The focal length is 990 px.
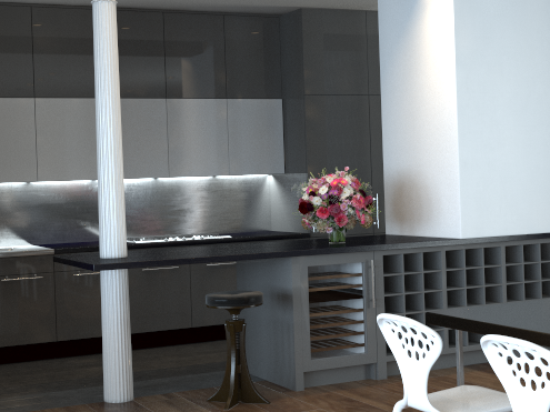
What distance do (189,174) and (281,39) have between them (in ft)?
5.31

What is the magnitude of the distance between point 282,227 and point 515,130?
2951 mm

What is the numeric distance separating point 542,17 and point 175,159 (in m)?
3.44

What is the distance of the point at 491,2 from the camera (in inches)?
284

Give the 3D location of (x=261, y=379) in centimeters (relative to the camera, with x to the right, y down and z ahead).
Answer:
(-10, 123, 699)

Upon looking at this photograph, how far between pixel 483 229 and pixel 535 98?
3.55 ft

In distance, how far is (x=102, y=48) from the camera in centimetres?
633

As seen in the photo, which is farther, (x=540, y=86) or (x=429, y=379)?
(x=540, y=86)

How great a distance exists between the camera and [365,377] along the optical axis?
22.5 ft

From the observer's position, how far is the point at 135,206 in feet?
30.1

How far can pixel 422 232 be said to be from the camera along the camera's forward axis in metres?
7.51

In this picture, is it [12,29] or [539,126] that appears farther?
[12,29]

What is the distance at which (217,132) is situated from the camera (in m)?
9.14

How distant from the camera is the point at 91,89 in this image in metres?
8.60

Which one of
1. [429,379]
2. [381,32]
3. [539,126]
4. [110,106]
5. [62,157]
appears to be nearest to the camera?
[110,106]

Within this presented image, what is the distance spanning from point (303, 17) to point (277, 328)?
3.47m

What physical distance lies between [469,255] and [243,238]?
2233 mm

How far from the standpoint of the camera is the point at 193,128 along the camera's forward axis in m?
9.04

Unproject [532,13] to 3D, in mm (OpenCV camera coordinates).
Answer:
(1921, -1434, 7370)

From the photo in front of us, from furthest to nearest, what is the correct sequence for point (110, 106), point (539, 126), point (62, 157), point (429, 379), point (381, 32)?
point (62, 157)
point (381, 32)
point (539, 126)
point (429, 379)
point (110, 106)

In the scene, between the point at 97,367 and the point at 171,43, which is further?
the point at 171,43

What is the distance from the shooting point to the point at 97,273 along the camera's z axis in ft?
26.8

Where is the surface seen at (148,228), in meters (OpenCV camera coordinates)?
(-1.19, 0.21, 9.23)
